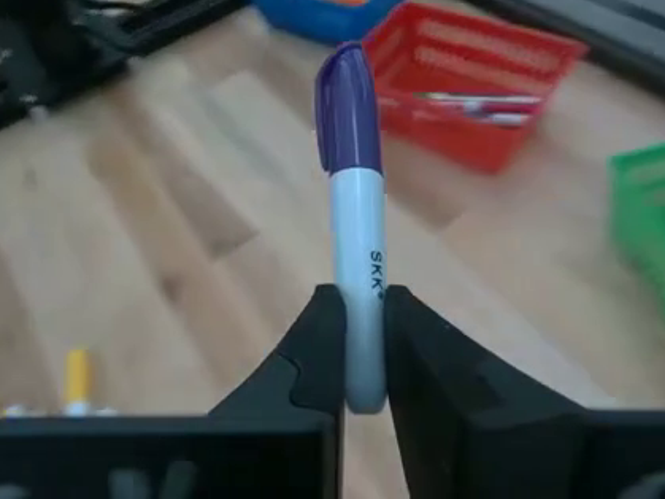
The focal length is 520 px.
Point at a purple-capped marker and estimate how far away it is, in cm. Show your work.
Location: (345, 94)
Edges: (340, 47), (373, 413)
Apparent size = √((373 - 340)² + (413 - 47)²) = 367 px
True size ≈ 7.9 cm
Distance = focal length · true size / apparent size = 520 · 7.9 / 367 = 11.2 cm
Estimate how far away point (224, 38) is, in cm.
55.4
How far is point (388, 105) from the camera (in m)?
0.40
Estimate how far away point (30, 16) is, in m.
0.47
